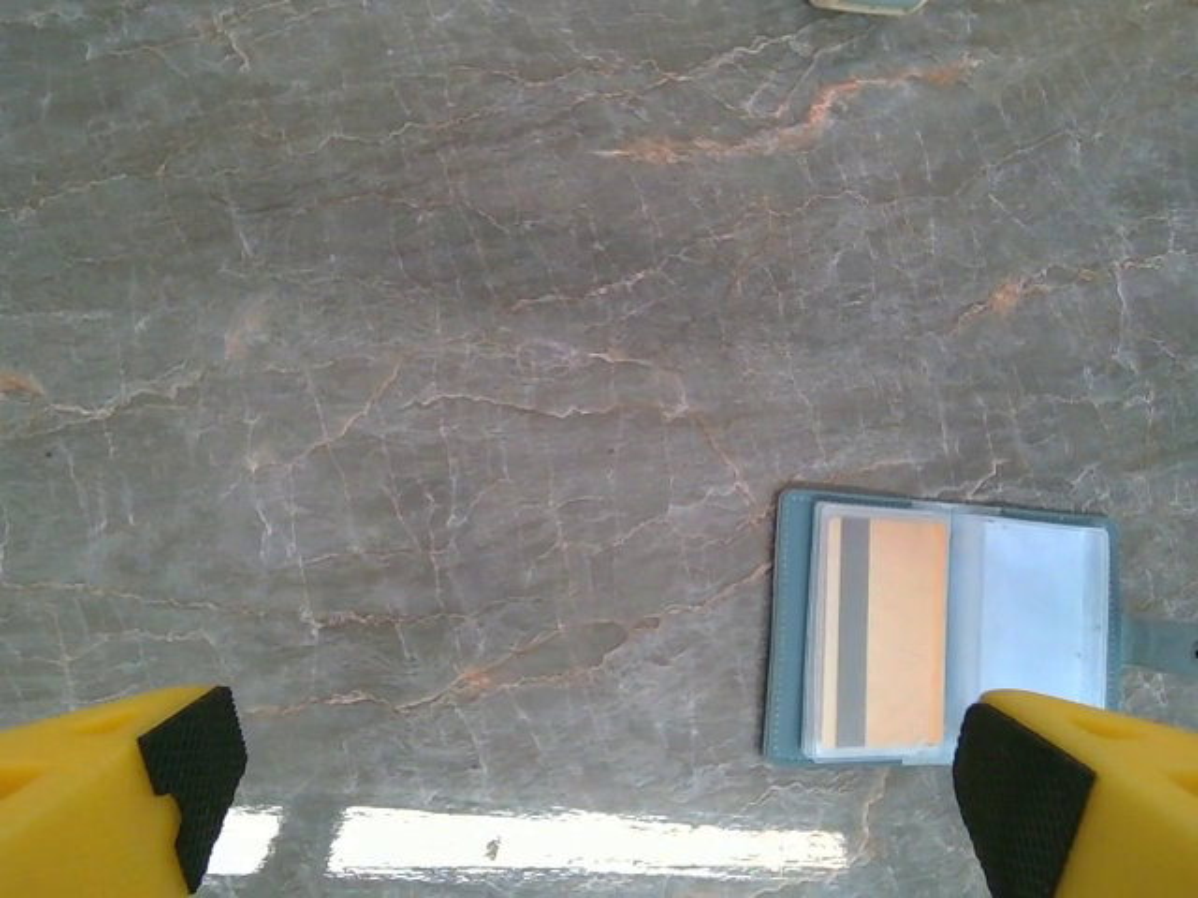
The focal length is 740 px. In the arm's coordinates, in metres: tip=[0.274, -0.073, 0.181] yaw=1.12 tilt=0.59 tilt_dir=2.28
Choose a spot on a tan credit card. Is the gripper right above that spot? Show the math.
Tan credit card: at (884, 562)
Spot straight below the gripper: (480, 589)
Error right in the image ~ 0.153 m
Error up in the image ~ 0.005 m
Image right, in the arm's axes = (cos(yaw), sin(yaw)) = (cos(1.12), sin(1.12)) = (0.436, 0.900)
Image up, in the arm's axes = (-sin(yaw), cos(yaw)) = (-0.900, 0.436)
Move = error right * image right + error up * image up = 0.153 * (0.436, 0.900) + 0.005 * (-0.900, 0.436) = (0.062, 0.140) m
Target = tip + move = (0.274, -0.073) + (0.062, 0.140) = (0.336, 0.067) m
Distance to move = sqrt(0.062**2 + 0.140**2) = 0.153 m
Lined up (within 0.02 m)? 0.153 >= 0.02, so no
